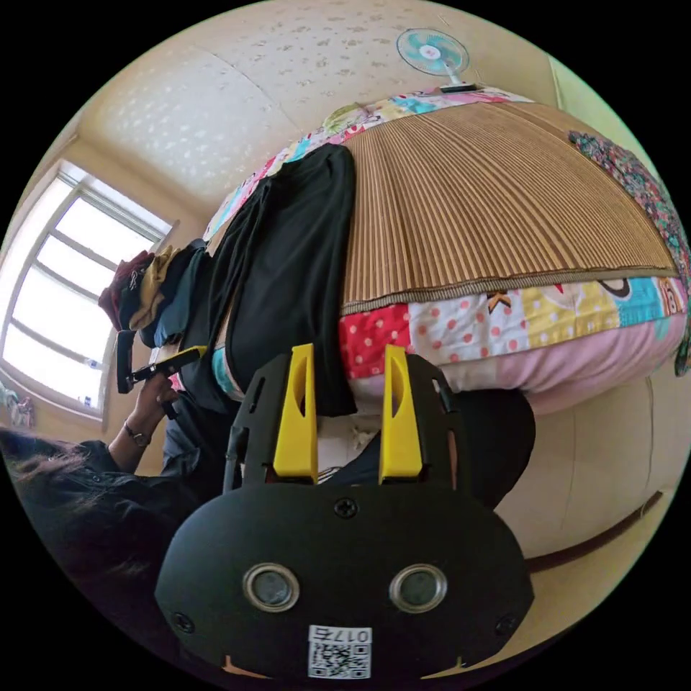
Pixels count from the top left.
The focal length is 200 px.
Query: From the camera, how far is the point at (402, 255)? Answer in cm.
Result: The point at (402, 255) sits about 21.9 cm away.
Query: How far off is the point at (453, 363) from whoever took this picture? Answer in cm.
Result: Its depth is about 18.3 cm.
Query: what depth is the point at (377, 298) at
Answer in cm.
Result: Depth: 21.3 cm.
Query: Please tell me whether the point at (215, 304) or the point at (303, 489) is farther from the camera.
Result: The point at (215, 304) is farther.
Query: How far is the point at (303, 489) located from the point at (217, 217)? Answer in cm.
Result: Roughly 186.9 cm.
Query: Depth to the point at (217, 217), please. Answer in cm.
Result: Maybe 117.9 cm.
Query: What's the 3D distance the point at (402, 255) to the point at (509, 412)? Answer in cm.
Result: About 21.9 cm.
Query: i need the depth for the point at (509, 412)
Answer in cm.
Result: 17.3 cm.
